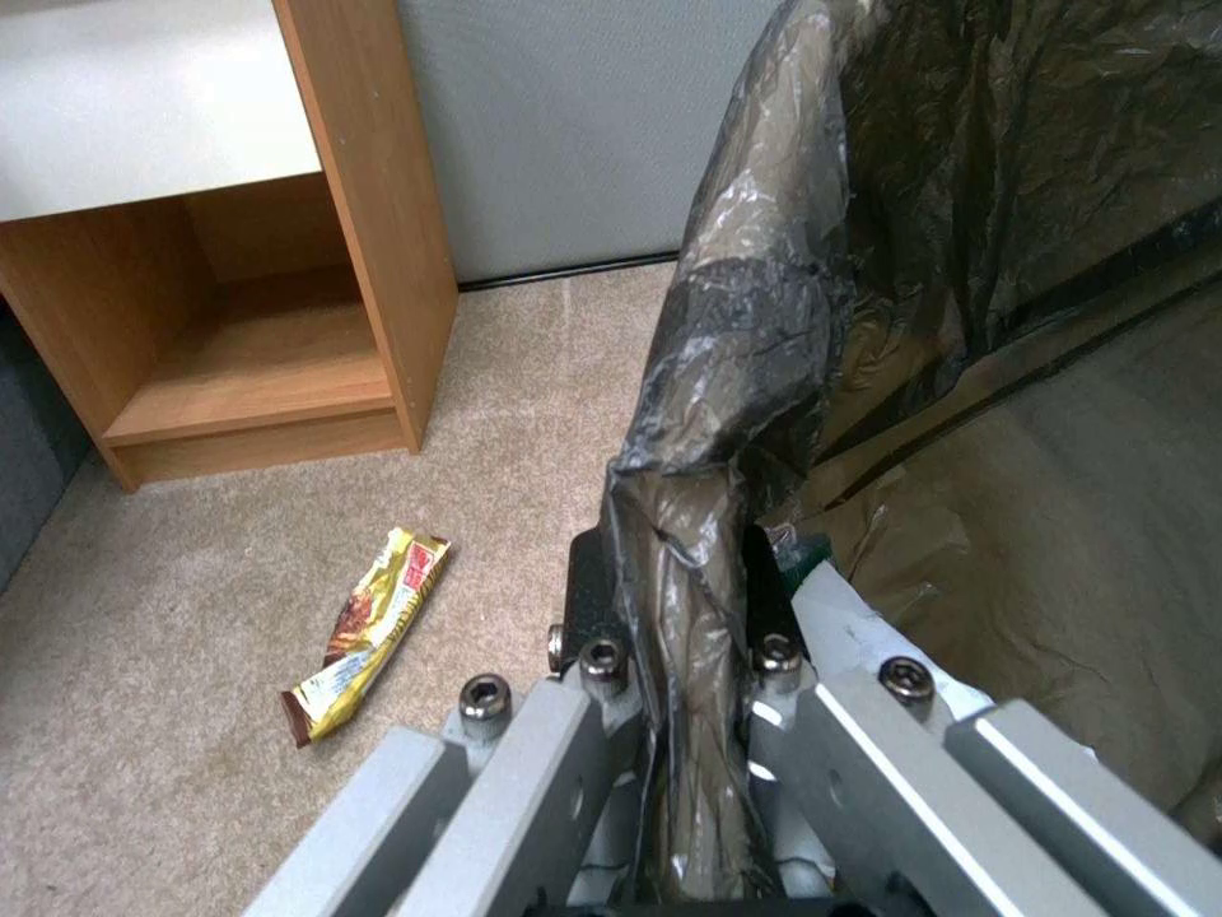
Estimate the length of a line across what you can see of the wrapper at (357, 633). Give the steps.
Real size: about 5.5 cm
Edge pixels: (338, 621), (390, 655)
Size in pixels = sqrt((390 - 338)^2 + (655 - 621)^2) = 62 px
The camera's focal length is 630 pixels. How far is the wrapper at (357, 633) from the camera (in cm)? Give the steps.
Depth = focal length * real size / size in pixels = 630 * 5.5 / 62 = 55.9 cm
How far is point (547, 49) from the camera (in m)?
0.71
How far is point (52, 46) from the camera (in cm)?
48.0
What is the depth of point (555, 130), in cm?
75.7
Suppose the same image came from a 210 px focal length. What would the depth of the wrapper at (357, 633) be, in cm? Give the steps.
Depth = focal length * real size / size in pixels = 210 * 5.5 / 62 = 18.6 cm
